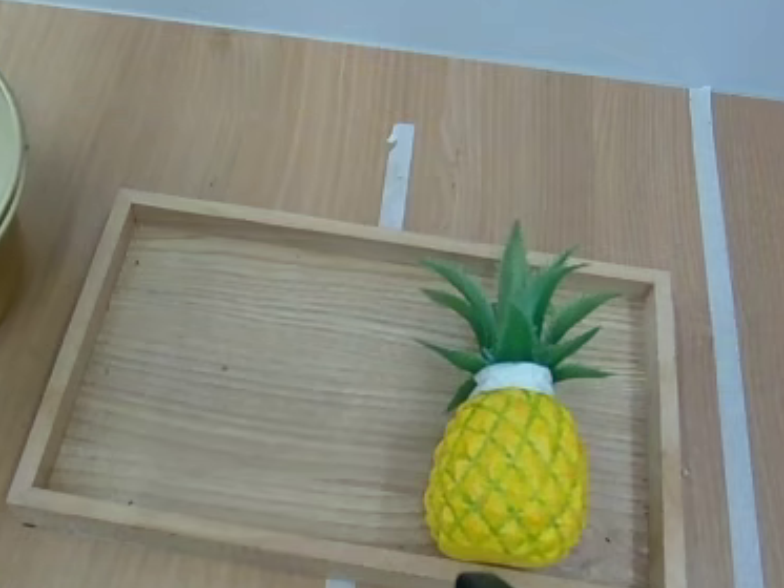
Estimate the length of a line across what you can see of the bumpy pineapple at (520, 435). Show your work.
Actual size ≈ 13.0 cm
Edges: (520, 229), (520, 565)
Apparent size = 565 − 229 = 336 px
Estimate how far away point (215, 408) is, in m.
0.349
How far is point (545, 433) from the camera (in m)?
0.286
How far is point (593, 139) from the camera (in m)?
0.438
